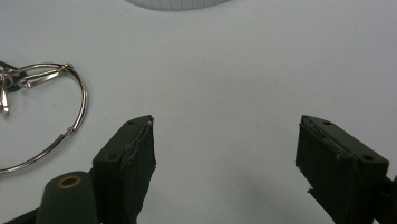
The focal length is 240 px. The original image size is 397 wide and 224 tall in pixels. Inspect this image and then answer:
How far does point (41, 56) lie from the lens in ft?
0.682

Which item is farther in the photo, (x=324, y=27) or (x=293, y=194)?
(x=324, y=27)

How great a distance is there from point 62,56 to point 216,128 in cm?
14.6

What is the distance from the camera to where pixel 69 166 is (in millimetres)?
149

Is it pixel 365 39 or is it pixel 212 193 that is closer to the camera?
pixel 212 193

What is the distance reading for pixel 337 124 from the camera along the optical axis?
0.148m

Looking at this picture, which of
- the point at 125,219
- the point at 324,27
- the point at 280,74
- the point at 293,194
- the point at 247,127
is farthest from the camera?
the point at 324,27

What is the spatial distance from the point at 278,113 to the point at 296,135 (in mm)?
18

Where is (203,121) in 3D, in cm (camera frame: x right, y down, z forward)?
(0.3, 0.7, 15.8)

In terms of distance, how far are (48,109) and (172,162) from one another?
102mm

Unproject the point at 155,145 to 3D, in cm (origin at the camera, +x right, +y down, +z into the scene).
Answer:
(-2.7, 2.1, 15.2)

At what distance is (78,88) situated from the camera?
0.600ft

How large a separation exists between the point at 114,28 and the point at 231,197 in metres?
0.177

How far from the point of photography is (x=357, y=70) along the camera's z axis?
16.9 centimetres

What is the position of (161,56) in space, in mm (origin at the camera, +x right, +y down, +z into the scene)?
(-29, -44, 194)

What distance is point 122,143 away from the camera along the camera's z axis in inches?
3.04

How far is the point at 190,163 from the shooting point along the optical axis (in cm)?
14.3

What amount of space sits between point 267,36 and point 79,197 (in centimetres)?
18.0

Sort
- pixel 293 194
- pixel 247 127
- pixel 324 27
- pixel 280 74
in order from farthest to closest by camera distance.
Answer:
pixel 324 27
pixel 280 74
pixel 247 127
pixel 293 194

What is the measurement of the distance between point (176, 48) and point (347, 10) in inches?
5.86

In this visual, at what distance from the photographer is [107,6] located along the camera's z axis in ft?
0.784

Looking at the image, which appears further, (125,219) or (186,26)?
(186,26)

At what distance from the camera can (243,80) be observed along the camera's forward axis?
17.3 cm
